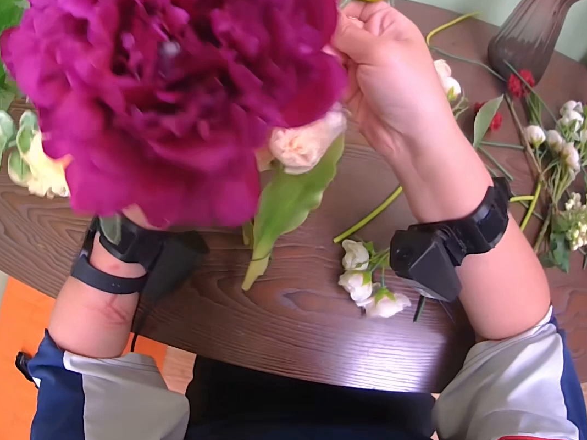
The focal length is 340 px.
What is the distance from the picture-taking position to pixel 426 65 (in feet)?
0.555

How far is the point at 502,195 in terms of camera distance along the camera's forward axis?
19.8 cm

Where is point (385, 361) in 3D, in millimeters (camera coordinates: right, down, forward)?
(93, 140, 305)

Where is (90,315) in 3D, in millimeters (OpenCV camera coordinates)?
(-177, 90, 253)

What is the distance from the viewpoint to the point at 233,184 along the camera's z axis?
145 mm

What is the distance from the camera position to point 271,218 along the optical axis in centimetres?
23.3

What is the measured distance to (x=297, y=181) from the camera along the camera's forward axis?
206mm

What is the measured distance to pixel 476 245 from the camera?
207 mm

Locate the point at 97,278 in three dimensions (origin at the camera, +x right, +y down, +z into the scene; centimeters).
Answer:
(-16.4, 5.3, 24.9)

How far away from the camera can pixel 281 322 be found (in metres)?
0.316

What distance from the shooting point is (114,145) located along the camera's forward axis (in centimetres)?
8.7

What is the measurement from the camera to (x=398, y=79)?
164mm
